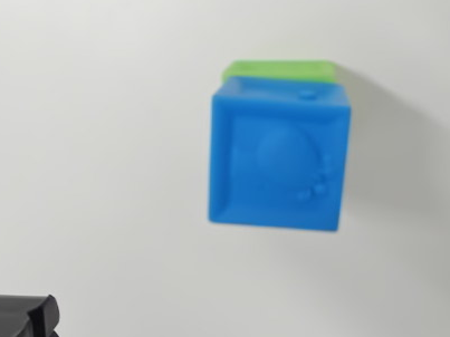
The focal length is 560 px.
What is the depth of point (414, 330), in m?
0.36
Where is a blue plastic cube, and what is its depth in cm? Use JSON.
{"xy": [280, 131], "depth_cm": 22.0}
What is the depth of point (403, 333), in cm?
36.1
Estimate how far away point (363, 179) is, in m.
0.33
